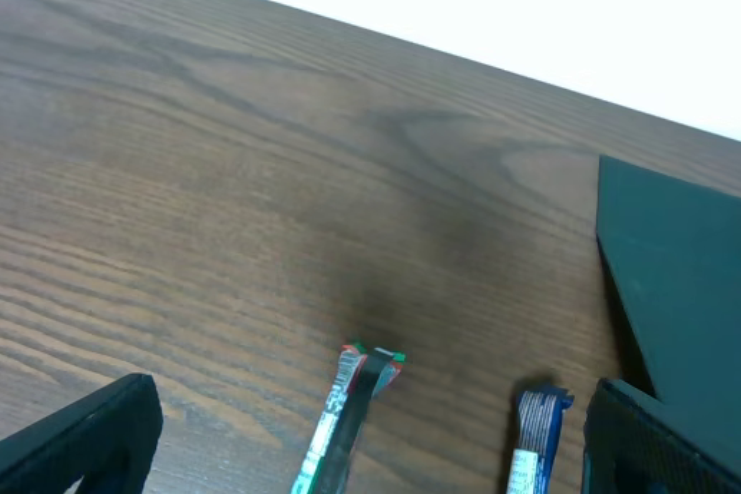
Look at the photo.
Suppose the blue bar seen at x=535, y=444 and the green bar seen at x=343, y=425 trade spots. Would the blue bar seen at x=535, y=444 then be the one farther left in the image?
yes

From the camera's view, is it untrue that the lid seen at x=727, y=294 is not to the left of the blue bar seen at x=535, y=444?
no

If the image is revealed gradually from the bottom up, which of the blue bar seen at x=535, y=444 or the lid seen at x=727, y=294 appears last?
the lid

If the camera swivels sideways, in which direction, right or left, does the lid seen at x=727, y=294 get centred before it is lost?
right

